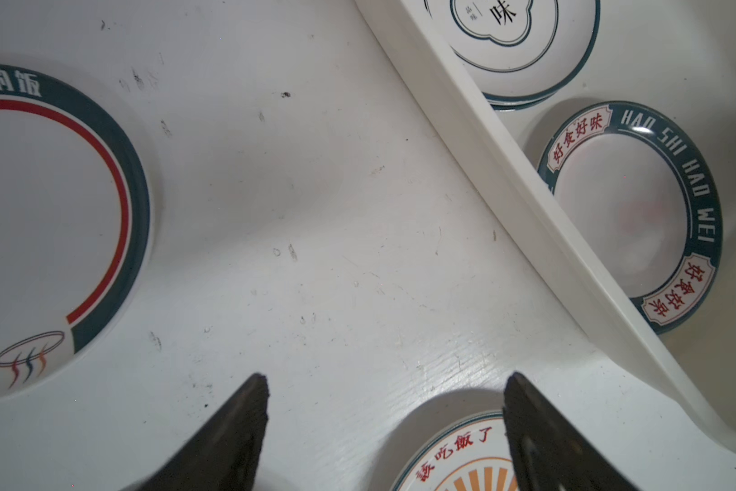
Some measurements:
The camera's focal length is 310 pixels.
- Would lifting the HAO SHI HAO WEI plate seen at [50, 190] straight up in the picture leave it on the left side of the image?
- yes
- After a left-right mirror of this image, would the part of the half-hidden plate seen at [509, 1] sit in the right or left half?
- left
